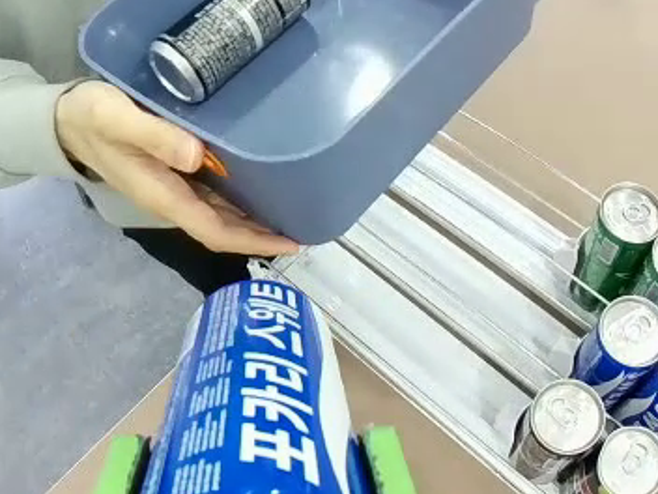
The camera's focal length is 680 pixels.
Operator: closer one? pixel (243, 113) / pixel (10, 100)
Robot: pixel (10, 100)
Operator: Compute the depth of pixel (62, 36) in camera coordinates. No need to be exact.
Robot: 50 cm
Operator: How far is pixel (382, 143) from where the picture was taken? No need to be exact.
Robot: 38 cm
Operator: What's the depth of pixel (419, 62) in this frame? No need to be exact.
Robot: 36 cm
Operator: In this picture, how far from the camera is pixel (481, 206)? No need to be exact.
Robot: 64 cm
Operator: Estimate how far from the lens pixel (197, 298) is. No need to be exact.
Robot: 163 cm
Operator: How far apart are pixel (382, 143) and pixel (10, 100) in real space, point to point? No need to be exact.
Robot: 23 cm
